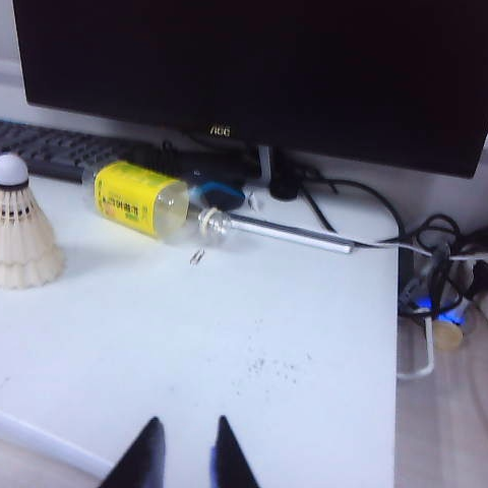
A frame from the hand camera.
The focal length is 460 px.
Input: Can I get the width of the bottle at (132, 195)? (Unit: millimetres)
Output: 64 millimetres
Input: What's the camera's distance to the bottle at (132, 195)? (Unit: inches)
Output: 18.7 inches
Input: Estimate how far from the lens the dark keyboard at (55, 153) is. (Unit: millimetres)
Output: 618 millimetres
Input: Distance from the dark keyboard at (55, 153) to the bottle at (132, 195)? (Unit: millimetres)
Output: 208 millimetres
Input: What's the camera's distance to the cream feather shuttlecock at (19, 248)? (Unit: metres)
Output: 0.390 metres
